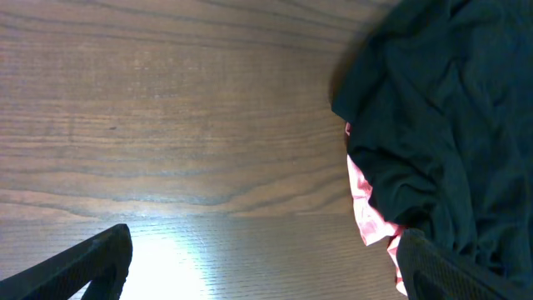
Input: Still short of the black garment at [440, 125] after the jaws advance 14 cm straight ahead? Yes or no?
Output: Yes.
Input: Which way, and how far, should the hand shift sideways to be centered on the black garment at [440, 125]?
Output: Something like 19.4 cm right.
